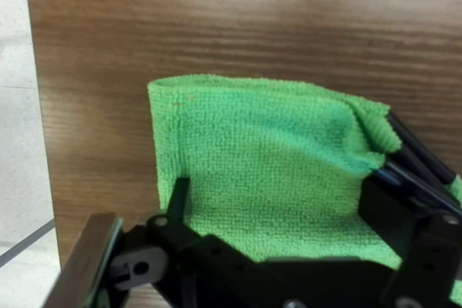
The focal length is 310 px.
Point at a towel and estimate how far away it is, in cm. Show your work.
Location: (276, 143)
Edges: (157, 163), (368, 175)
Apparent size = √((368 − 157)² + (175 − 163)²) = 211 px
Physical size ≈ 9.9 cm
Distance = focal length × physical size / apparent size = 310 × 9.9 / 211 = 14.5 cm
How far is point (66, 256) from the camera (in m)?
0.188
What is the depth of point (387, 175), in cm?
13.4
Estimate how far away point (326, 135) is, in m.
0.143
